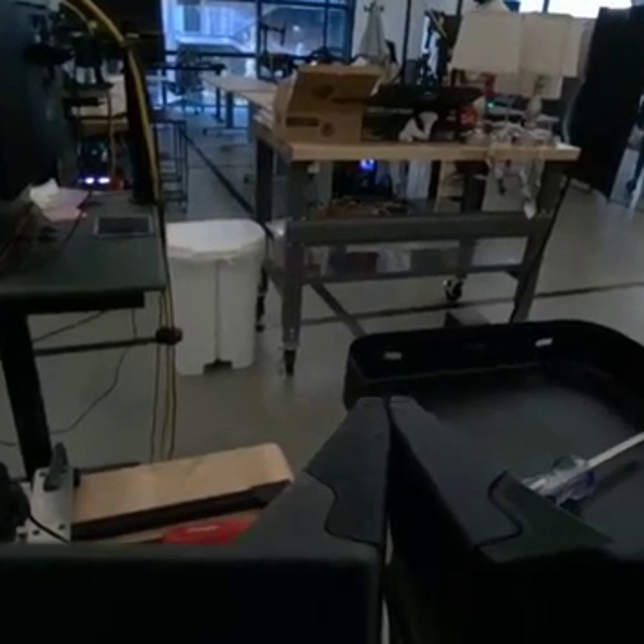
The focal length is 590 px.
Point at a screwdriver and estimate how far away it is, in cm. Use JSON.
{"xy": [565, 483], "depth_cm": 31.7}
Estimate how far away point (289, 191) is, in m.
2.275
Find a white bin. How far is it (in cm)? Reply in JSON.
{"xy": [214, 245], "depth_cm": 228.5}
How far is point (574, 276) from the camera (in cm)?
348.2
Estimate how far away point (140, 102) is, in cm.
116.5
